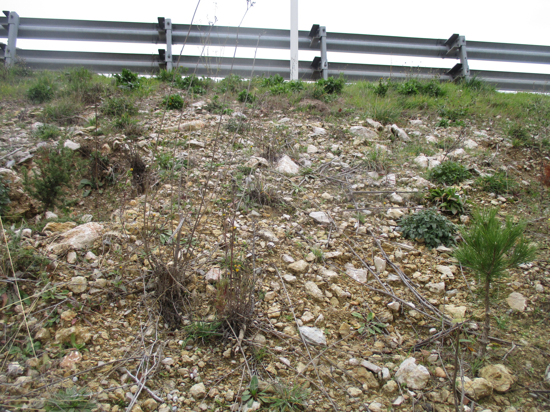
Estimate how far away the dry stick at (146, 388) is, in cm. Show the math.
Edges: (126, 372), (162, 402)
Real span ≈ 22.8 cm
Apparent span = √((162 - 126)² + (402 - 372)²) = 47 px
Focal length ≈ 290 px
Depth = focal length · real span / apparent span = 290 · 22.8 / 47 = 140.7 cm
